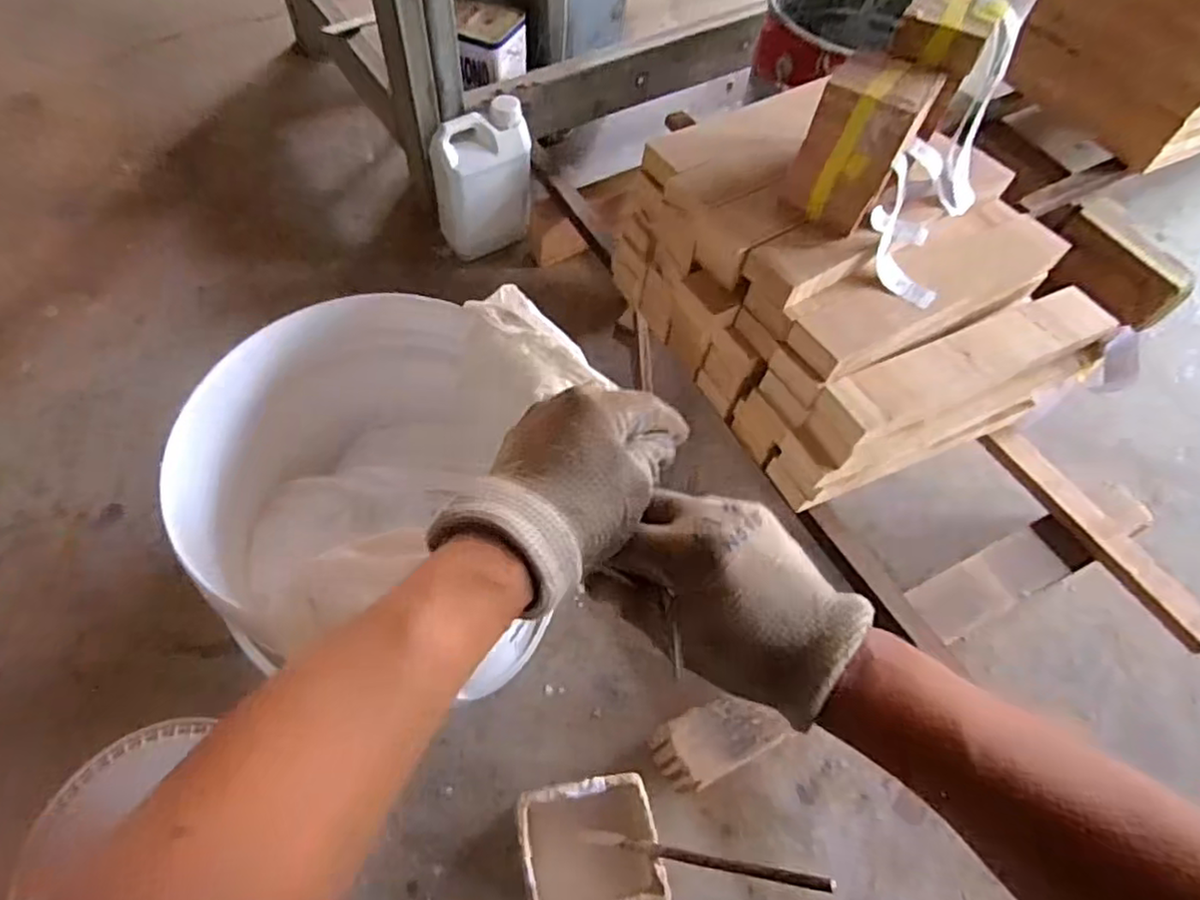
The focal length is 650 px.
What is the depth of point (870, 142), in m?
0.571
